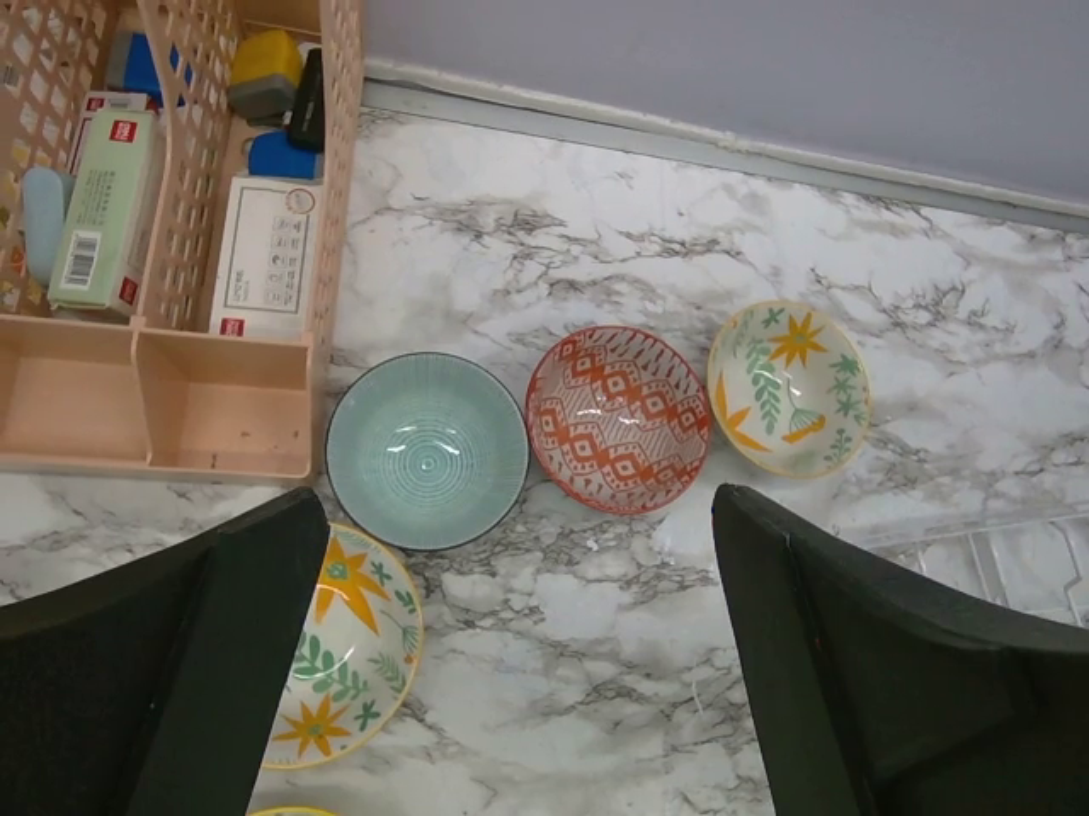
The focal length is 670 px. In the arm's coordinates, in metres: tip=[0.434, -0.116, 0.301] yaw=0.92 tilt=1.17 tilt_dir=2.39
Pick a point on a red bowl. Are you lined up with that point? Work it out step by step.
Red bowl: at (618, 417)
Where the gripper would land if lowered straight down: (431, 570)
Gap right in the image ~ 0.119 m
Gap up in the image ~ 0.102 m
Image right, in the arm's axes = (cos(yaw), sin(yaw)) = (cos(0.92), sin(0.92)) = (0.606, 0.796)
Image up, in the arm's axes = (-sin(yaw), cos(yaw)) = (-0.796, 0.606)
Move = gap right * image right + gap up * image up = 0.119 * (0.606, 0.796) + 0.102 * (-0.796, 0.606) = (-0.009, 0.157) m
Target = tip + move = (0.434, -0.116) + (-0.009, 0.157) = (0.425, 0.041) m
Length of the move = sqrt((-0.009)**2 + 0.157**2) = 0.157 m
Lined up (within 0.02 m)? 0.157 >= 0.02, so no
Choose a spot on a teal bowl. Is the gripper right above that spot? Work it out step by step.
Teal bowl: at (426, 442)
Where the gripper would land if lowered straight down: (431, 570)
Gap right in the image ~ -0.009 m
Gap up in the image ~ 0.073 m
Image right, in the arm's axes = (cos(yaw), sin(yaw)) = (cos(0.92), sin(0.92)) = (0.606, 0.796)
Image up, in the arm's axes = (-sin(yaw), cos(yaw)) = (-0.796, 0.606)
Move = gap right * image right + gap up * image up = -0.009 * (0.606, 0.796) + 0.073 * (-0.796, 0.606) = (-0.064, 0.037) m
Target = tip + move = (0.434, -0.116) + (-0.064, 0.037) = (0.370, -0.079) m
Length of the move = sqrt((-0.064)**2 + 0.037**2) = 0.074 m
Lined up (within 0.02 m)? 0.074 >= 0.02, so no
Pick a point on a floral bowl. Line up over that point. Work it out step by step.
Floral bowl: at (788, 381)
Where the gripper would land if lowered straight down: (431, 570)
Gap right in the image ~ 0.251 m
Gap up in the image ~ 0.137 m
Image right, in the arm's axes = (cos(yaw), sin(yaw)) = (cos(0.92), sin(0.92)) = (0.606, 0.796)
Image up, in the arm's axes = (-sin(yaw), cos(yaw)) = (-0.796, 0.606)
Move = gap right * image right + gap up * image up = 0.251 * (0.606, 0.796) + 0.137 * (-0.796, 0.606) = (0.043, 0.283) m
Target = tip + move = (0.434, -0.116) + (0.043, 0.283) = (0.477, 0.167) m
Length of the move = sqrt(0.043**2 + 0.283**2) = 0.286 m
Already lined up (within 0.02 m)? 0.286 >= 0.02, so no
